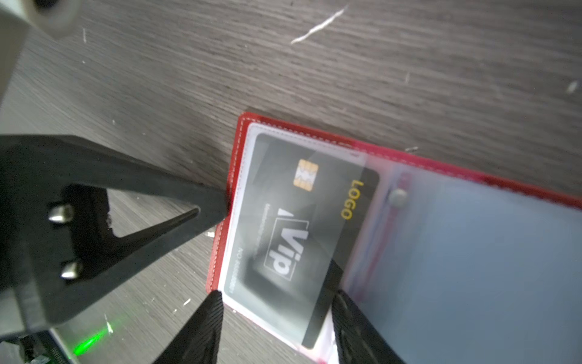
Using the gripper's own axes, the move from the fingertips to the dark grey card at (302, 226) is 1 cm right, 3 cm up and 1 cm forward.
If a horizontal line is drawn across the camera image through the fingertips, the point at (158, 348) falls below it.
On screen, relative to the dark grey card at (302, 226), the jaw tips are lower.
